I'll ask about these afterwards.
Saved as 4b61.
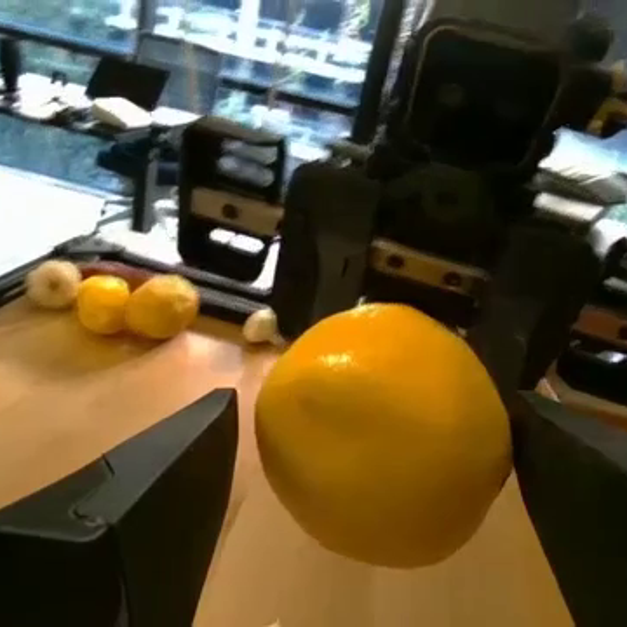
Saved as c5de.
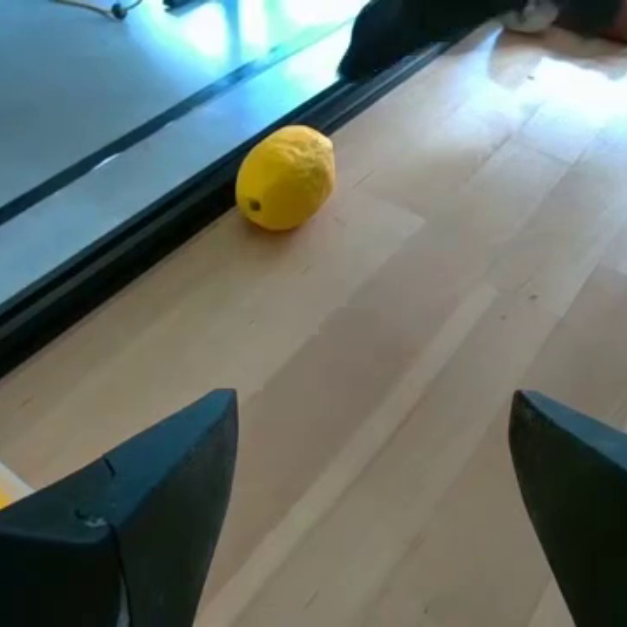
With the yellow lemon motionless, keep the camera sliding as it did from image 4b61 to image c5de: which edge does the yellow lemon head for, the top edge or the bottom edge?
The top edge

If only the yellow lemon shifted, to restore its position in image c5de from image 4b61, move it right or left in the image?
Right

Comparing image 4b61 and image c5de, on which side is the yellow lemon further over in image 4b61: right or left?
Left

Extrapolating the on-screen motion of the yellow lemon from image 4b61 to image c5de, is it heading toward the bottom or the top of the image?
The top

